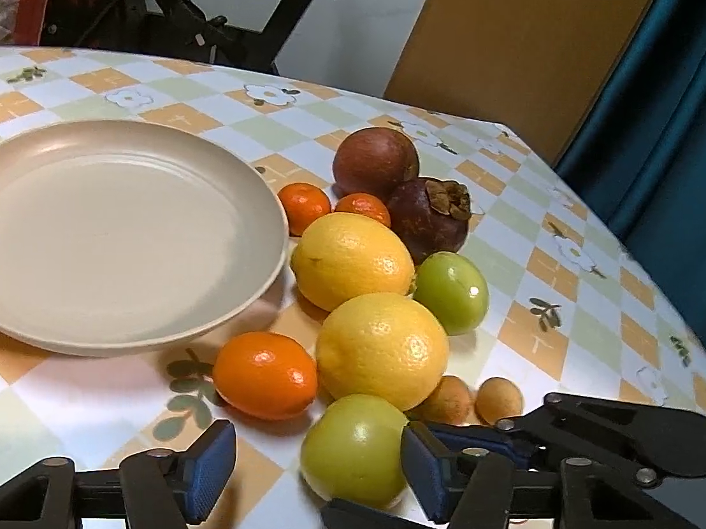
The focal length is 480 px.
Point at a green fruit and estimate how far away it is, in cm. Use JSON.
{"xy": [355, 452], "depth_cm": 16.6}
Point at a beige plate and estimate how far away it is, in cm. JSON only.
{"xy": [104, 232], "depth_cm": 24.6}
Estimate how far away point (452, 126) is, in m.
0.595
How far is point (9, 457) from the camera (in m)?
0.154
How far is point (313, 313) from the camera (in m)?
0.264
